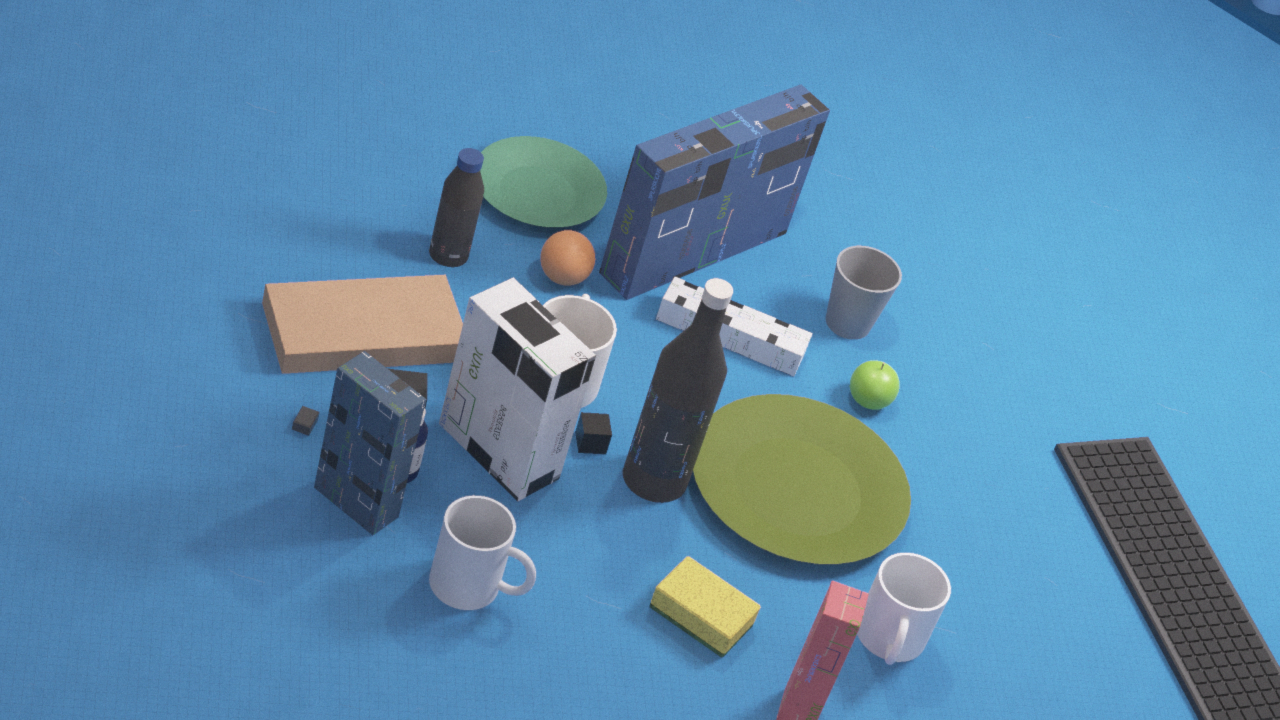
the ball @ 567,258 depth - 9.5ft
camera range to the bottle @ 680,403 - 8.6ft
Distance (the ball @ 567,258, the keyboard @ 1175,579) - 2.7ft
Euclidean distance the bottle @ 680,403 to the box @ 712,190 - 1.3ft
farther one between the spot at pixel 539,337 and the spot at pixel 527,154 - the spot at pixel 527,154
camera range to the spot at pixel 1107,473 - 9.5ft
